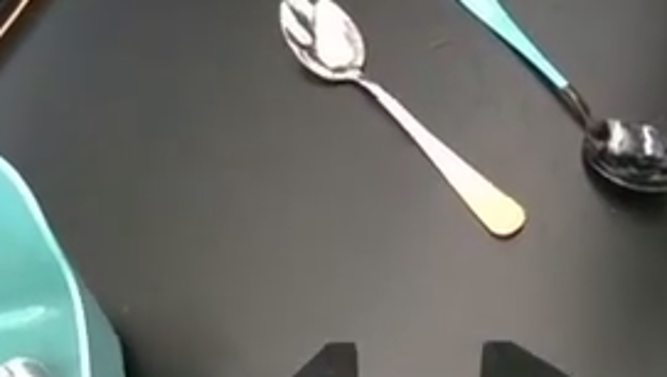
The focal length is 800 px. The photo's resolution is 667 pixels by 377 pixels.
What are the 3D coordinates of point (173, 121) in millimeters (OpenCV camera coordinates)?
(-84, -34, 422)

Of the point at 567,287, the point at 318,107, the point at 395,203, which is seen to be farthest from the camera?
the point at 318,107

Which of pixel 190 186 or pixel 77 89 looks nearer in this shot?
pixel 190 186

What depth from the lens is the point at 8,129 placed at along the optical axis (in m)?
0.437

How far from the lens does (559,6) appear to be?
0.418 m

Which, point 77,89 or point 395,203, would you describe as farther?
point 77,89

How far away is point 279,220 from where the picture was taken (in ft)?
1.254

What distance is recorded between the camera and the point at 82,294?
0.299 metres

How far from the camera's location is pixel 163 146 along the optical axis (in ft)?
1.360

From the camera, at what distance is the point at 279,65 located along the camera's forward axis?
42.9 centimetres

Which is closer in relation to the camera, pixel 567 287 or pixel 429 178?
pixel 567 287

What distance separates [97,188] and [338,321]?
0.483 ft

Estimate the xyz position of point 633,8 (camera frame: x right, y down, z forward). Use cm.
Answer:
(15.4, -9.1, 41.0)

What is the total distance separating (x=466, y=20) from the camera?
42.3cm

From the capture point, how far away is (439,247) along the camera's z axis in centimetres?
36.3

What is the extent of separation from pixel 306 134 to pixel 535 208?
0.119 m

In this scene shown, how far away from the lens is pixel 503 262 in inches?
13.95

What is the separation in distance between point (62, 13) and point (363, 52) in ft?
0.603

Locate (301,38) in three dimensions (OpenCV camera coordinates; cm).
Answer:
(-1.6, -7.7, 41.7)

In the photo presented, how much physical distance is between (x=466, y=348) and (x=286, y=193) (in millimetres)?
116

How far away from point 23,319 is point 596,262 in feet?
0.860

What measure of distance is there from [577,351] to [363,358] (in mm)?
91

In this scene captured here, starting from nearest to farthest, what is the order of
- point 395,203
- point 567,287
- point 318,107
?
point 567,287
point 395,203
point 318,107
